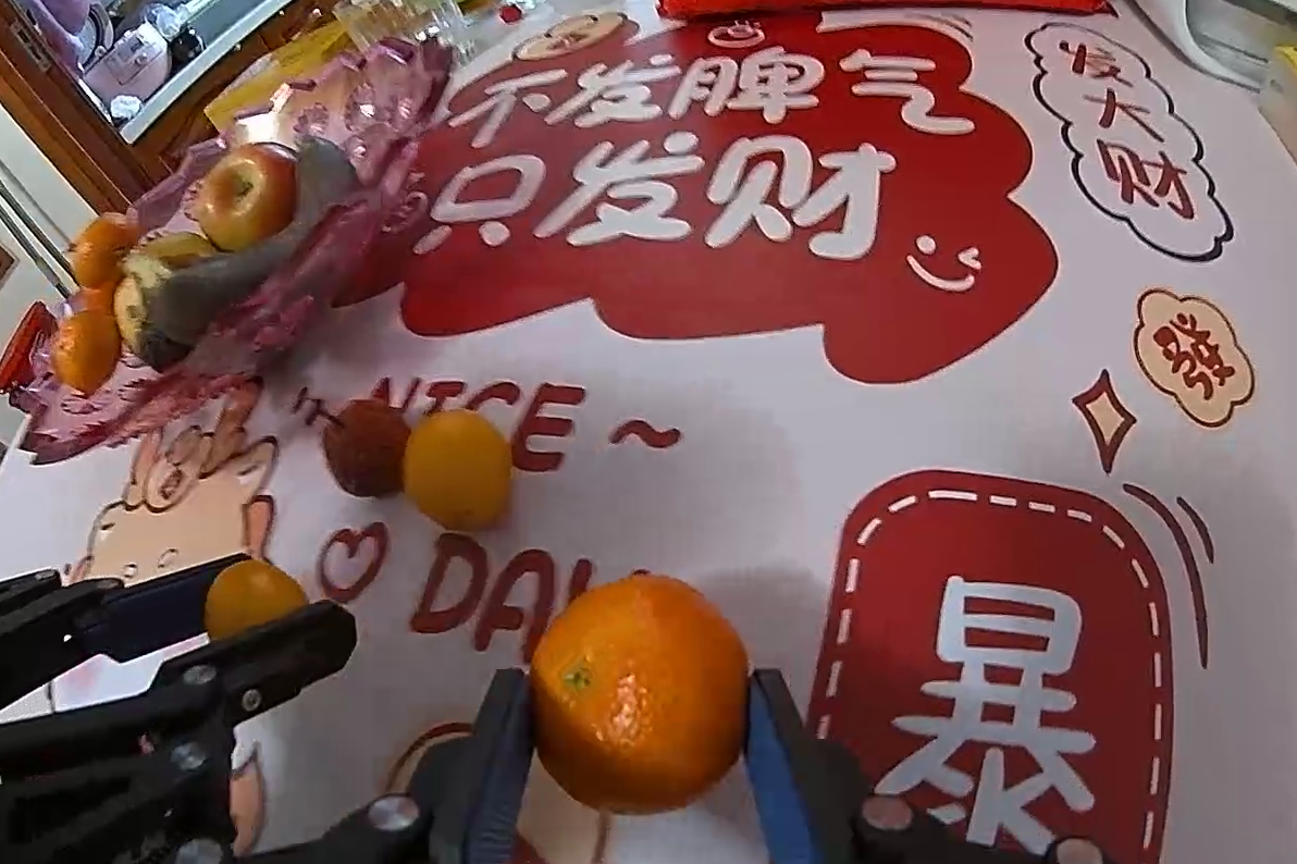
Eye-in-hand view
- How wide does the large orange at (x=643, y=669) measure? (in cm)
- 3.8 centimeters
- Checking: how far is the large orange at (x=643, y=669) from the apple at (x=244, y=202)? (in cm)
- 31.3 centimeters
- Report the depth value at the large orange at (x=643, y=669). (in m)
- 0.110 meters
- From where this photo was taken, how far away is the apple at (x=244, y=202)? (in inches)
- 10.5 inches
